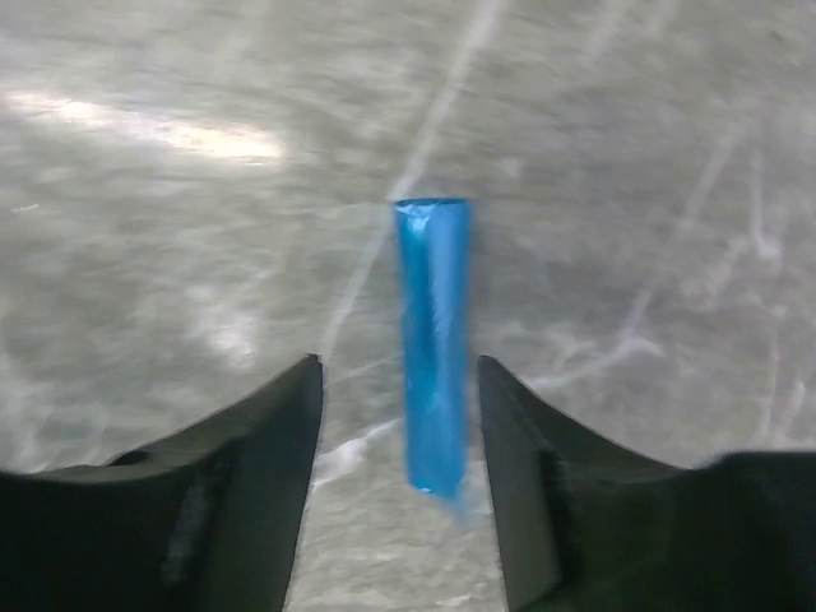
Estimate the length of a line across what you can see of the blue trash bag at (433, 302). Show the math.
Physical size ≈ 11.7 cm
Endpoints: (433, 199), (433, 494)
Apparent size = 494 − 199 = 295 px
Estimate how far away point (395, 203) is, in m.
0.20
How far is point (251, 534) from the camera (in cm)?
8.8
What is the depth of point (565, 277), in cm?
21.3
